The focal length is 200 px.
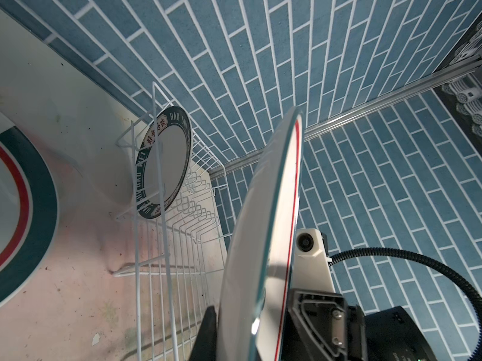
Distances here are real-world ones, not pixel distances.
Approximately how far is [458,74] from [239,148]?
742mm

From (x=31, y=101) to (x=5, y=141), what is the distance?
95mm

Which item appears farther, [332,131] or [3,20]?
[332,131]

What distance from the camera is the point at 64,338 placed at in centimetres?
19.1

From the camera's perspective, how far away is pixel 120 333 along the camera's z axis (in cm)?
25.1

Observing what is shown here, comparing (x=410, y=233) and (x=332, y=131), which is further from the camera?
(x=332, y=131)

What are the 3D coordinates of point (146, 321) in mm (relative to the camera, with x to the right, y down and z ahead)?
(-151, 212, 298)

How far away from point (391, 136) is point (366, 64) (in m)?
0.28

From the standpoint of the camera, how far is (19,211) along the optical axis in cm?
17.8

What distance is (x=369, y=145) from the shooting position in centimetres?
78.5

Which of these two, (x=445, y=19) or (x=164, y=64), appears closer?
(x=164, y=64)

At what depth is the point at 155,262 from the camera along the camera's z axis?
36.2 centimetres

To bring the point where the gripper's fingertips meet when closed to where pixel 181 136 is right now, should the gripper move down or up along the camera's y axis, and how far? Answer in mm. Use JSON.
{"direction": "up", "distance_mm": 125}

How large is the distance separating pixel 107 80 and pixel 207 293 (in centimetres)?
51.2

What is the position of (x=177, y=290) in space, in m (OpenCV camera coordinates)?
(-0.129, 0.208, 0.385)

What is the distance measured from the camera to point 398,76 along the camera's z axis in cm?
72.2

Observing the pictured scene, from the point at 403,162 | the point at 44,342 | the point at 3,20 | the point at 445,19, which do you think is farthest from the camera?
the point at 403,162

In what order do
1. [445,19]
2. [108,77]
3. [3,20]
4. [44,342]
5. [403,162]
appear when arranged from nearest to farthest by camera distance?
[44,342], [3,20], [108,77], [445,19], [403,162]

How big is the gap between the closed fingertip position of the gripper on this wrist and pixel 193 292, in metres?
0.39

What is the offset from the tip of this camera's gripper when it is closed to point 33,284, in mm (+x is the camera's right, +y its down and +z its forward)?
(-205, 41, 94)

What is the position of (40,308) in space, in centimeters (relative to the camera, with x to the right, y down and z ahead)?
(-20.7, 12.2, 18.0)

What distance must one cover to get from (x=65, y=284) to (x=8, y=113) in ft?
0.66

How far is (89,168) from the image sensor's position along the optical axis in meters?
0.30

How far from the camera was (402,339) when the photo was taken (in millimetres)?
206

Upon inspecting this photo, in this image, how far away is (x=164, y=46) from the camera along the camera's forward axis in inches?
15.55

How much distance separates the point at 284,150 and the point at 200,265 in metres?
0.49

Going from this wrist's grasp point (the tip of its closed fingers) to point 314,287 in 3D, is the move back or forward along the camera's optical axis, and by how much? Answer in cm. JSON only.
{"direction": "forward", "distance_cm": 13.1}
